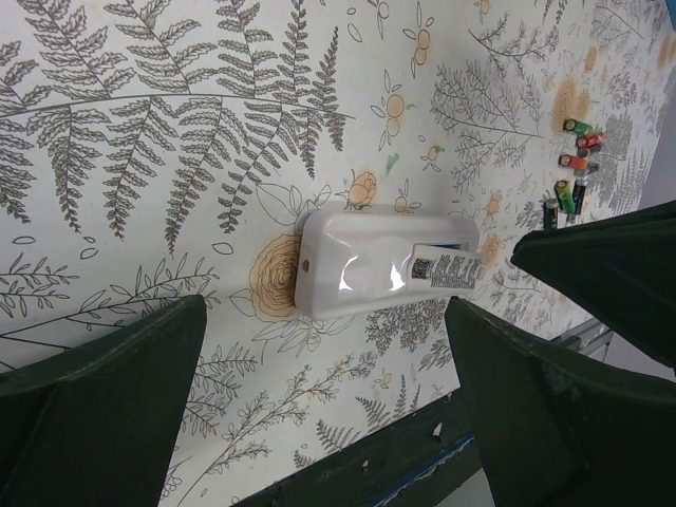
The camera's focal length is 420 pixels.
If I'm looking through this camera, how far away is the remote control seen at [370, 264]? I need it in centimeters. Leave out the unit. 18.6
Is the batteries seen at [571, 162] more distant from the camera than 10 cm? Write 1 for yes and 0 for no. 1
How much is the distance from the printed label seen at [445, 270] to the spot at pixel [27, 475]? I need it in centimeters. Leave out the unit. 19.1
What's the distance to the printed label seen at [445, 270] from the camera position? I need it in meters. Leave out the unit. 0.219
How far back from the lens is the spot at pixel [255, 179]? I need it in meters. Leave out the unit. 0.160
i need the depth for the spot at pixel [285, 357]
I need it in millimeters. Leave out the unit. 196
